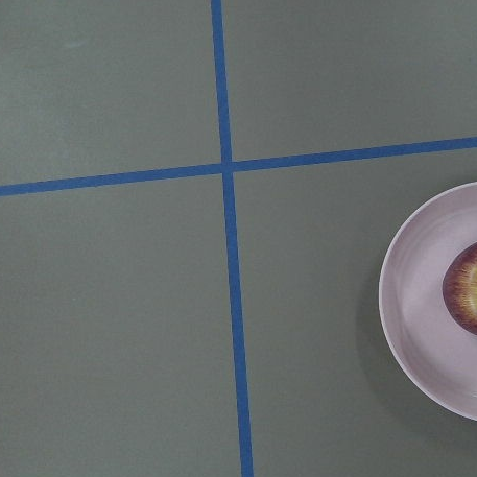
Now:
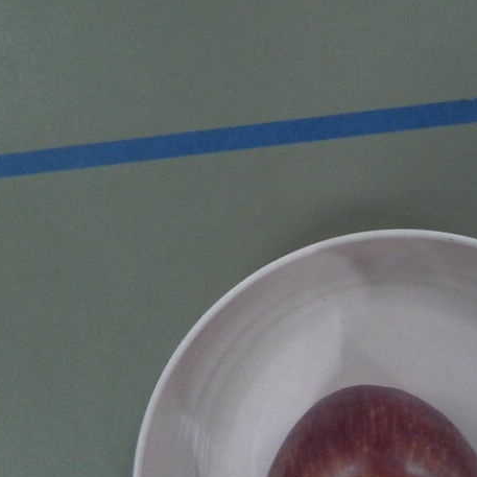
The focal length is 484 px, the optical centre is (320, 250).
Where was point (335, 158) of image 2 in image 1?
[457, 157]
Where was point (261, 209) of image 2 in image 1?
[423, 180]
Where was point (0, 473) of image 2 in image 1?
[294, 305]
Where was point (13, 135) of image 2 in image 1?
[306, 147]
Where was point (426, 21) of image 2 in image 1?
out of view
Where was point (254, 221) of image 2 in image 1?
[420, 185]
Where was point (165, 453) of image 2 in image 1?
[388, 283]
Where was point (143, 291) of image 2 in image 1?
[367, 217]
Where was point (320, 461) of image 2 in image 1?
out of view
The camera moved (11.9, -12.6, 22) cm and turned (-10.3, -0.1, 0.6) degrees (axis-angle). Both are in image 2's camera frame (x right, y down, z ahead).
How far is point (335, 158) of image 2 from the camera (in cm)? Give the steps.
Same point in image 1: (457, 157)
Lens distortion: small
With the camera's turn undone = (457, 157) rotated by (10.3, 0.1, -0.6) degrees = (464, 61)
Shift in x = 464 − 335 = 129 px
Pixels from centre = 464 − 320 = 144 px
Depth = (focal length × move right − pixels from centre × move ahead) / shift = (484 × 11.9 − 144 × 22) / 129 = (5759.6 − 3168) / 129 = 2591.6 / 129 = 20.1 cm
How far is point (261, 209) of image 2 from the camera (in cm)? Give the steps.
Same point in image 1: (423, 180)
Lens distortion: small
With the camera's turn undone = (423, 180) rotated by (10.3, 0.1, -0.6) degrees = (427, 87)
Shift in x = 427 − 261 = 166 px
Pixels from centre = 427 − 320 = 107 px
Depth = (focal length × move right − pixels from centre × move ahead) / shift = (484 × 11.9 − 107 × 22) / 166 = (5759.6 − 2354) / 166 = 3405.6 / 166 = 20.5 cm
